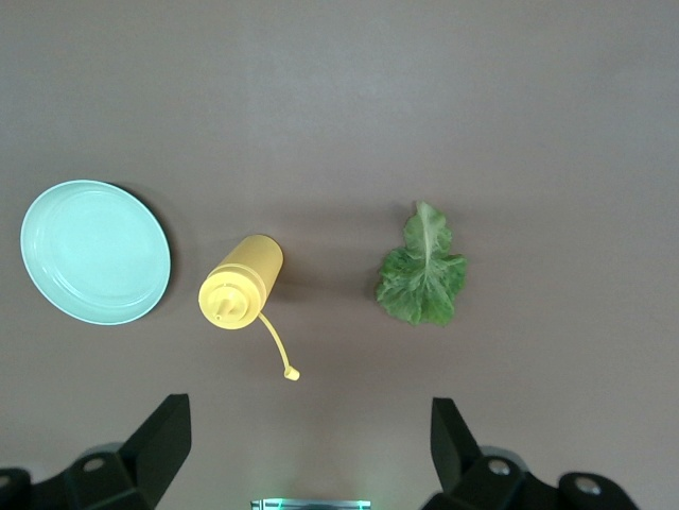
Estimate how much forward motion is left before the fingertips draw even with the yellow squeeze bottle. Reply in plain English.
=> About 23.2 cm along the axis.
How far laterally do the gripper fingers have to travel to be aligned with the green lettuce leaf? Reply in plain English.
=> 12.1 cm to the right, approximately.
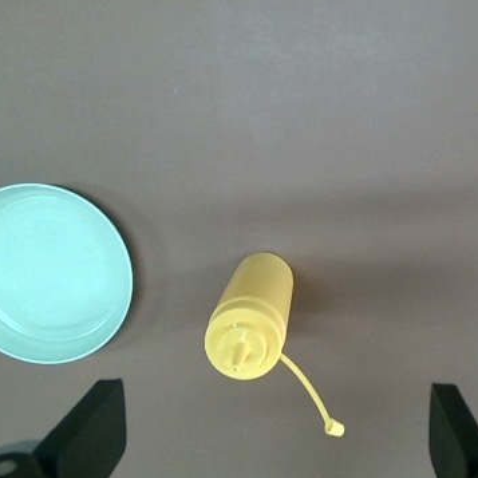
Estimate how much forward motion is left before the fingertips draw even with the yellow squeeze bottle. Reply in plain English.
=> About 22.8 cm along the axis.
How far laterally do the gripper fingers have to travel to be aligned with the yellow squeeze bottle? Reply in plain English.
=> 4.0 cm to the left, approximately.
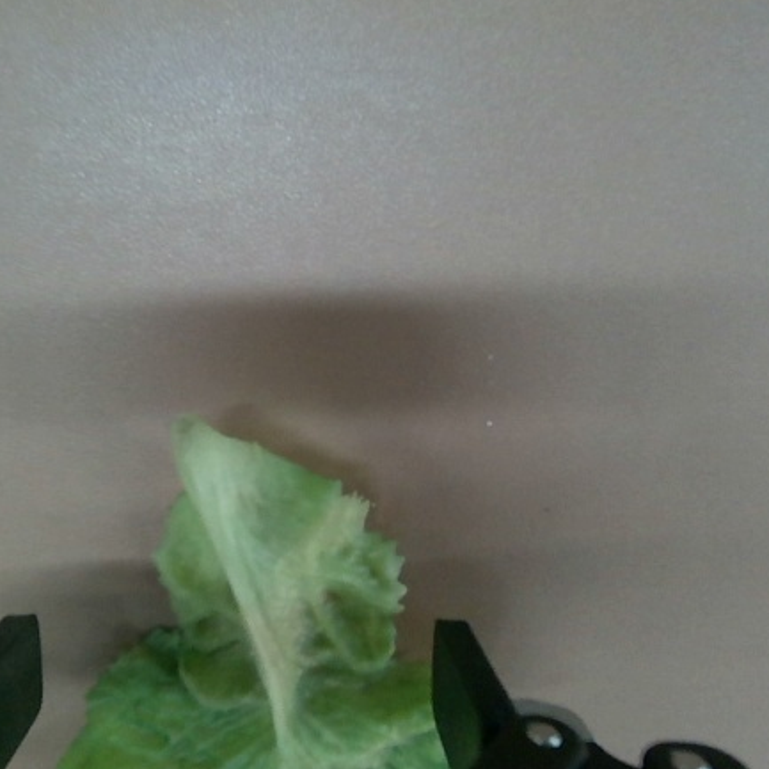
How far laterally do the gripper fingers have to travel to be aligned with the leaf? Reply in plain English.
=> 0.7 cm to the right, approximately.
